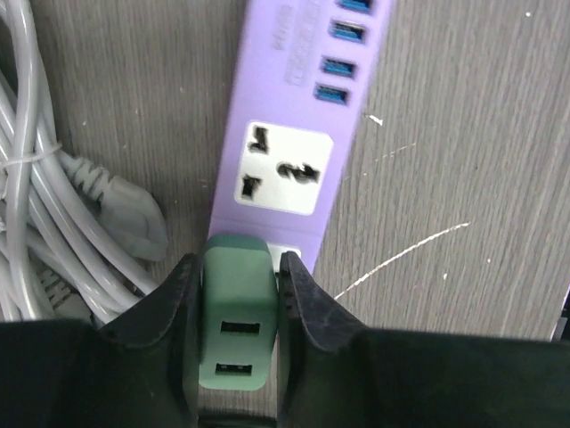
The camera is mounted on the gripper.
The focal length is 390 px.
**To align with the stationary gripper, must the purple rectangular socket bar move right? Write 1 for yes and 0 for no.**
0

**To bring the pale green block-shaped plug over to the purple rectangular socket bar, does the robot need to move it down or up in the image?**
up

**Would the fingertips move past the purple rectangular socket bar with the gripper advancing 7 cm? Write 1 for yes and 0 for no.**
1

